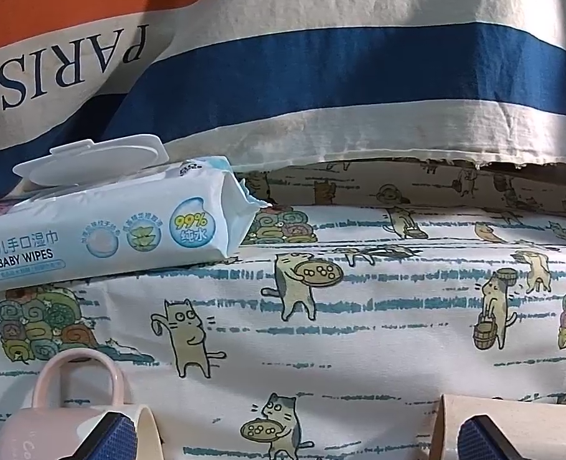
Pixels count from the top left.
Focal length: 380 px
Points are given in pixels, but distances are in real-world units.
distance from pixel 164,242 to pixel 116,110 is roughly 6 inches
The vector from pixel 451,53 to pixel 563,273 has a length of 7 inches.
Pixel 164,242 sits 8 inches from the camera.
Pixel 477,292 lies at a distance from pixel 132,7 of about 12 inches.
